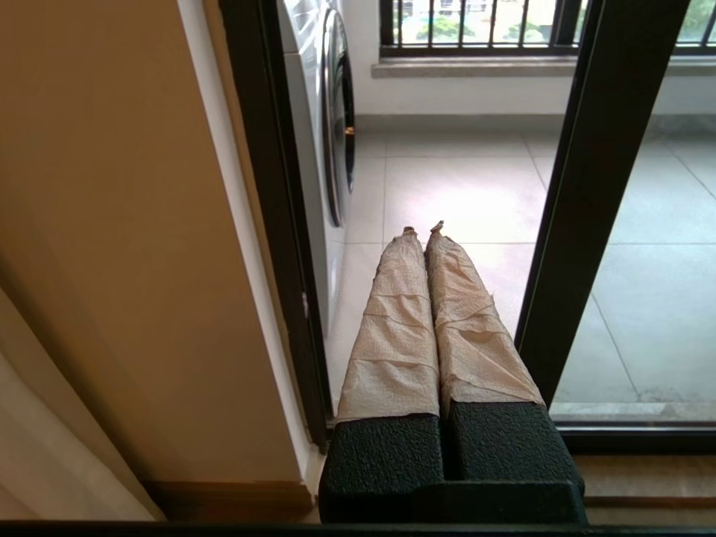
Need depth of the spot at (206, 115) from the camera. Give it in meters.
0.443 m

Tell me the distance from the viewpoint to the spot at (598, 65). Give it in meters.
0.479 m

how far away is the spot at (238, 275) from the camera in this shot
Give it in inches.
22.1 in

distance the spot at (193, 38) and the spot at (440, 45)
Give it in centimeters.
190.7 cm

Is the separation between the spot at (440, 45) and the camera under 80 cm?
No

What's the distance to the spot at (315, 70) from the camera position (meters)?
0.889 m

